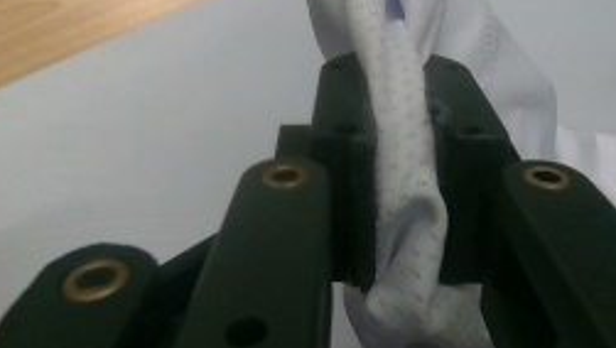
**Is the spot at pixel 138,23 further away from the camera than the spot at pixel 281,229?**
yes

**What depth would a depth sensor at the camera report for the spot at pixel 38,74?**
240 millimeters

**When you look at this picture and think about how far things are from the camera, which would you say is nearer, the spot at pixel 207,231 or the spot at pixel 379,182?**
the spot at pixel 379,182

